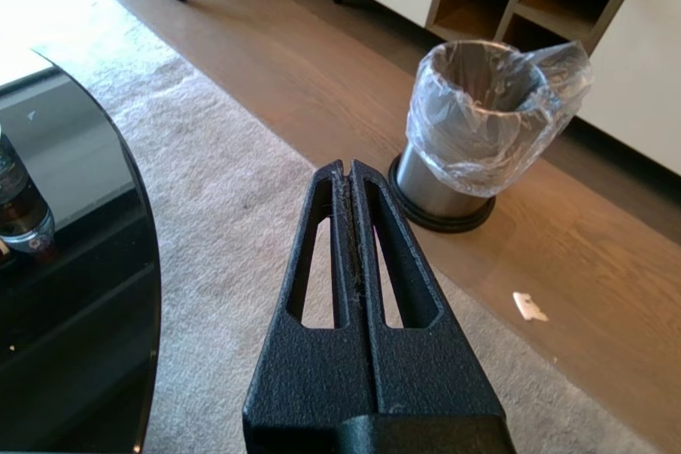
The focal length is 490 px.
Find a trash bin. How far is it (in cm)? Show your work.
Position in the image: (484, 121)
Edge pixels: (419, 66), (532, 162)
Span in pixels = sqrt((532 - 419)^2 + (162 - 66)^2) = 148 px
True span: about 23.8 cm
Distance = focal length * true span / span in pixels = 490 * 23.8 / 148 = 78.8 cm
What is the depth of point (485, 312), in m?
0.87
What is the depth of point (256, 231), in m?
0.95
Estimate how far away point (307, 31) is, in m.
1.40
